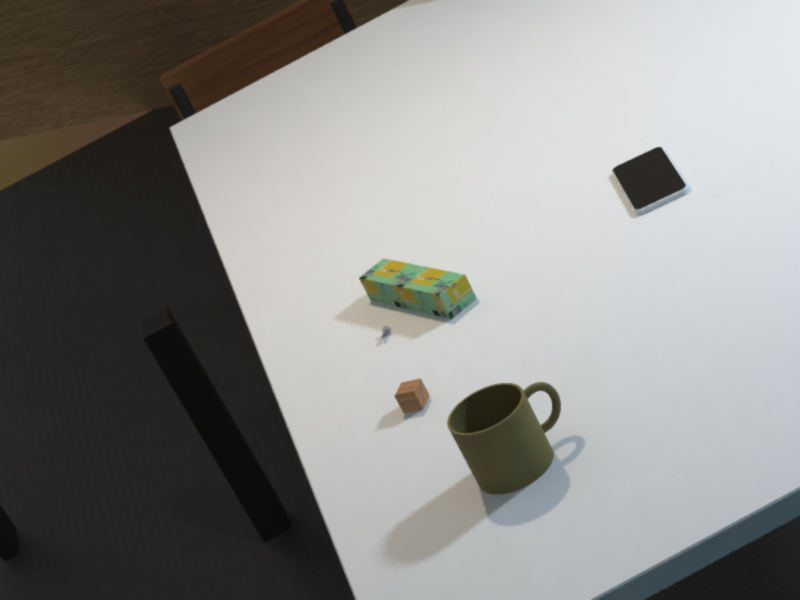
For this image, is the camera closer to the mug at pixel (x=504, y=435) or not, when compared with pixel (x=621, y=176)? Yes.
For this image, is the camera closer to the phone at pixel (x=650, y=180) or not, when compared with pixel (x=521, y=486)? No.
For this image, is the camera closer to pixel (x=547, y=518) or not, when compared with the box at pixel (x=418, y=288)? Yes.
